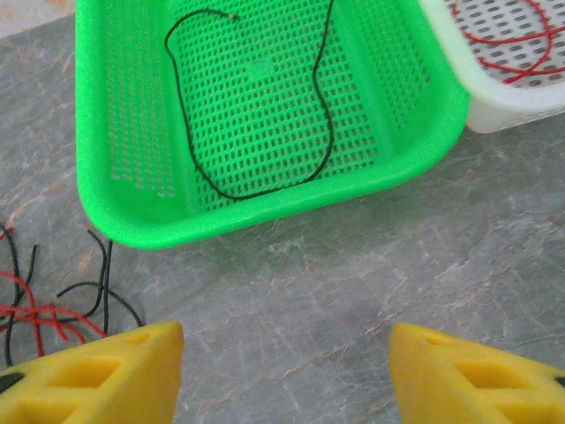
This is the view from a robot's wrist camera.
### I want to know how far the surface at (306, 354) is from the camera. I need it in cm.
approximately 26.6 cm

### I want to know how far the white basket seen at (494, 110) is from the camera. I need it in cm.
approximately 19.5 cm

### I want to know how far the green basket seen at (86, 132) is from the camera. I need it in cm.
approximately 25.2 cm

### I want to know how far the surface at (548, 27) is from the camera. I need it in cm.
approximately 29.6 cm

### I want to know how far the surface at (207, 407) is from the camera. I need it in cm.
approximately 27.0 cm

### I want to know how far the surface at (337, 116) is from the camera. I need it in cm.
approximately 31.4 cm

